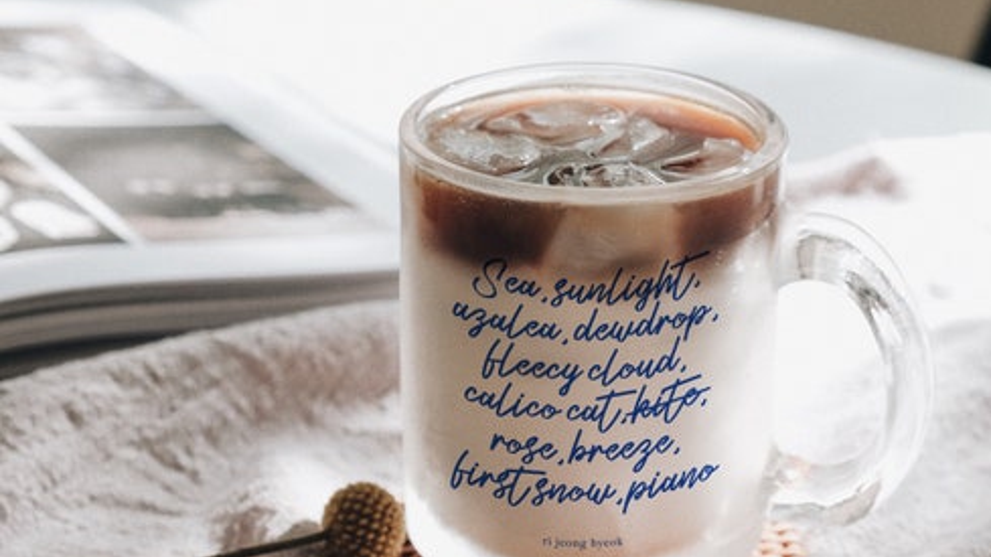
**Depth of the clear glass mug seen at x=617, y=337 from the viewer, in cm? A rough figure will do.**
about 59 cm

**Depth of the mug handle seen at x=896, y=357 from the viewer, in cm? A rough figure will do.**
about 63 cm

**Depth of the point at x=43, y=446 from the viewer, in cm? A rough figure will do.**
about 67 cm

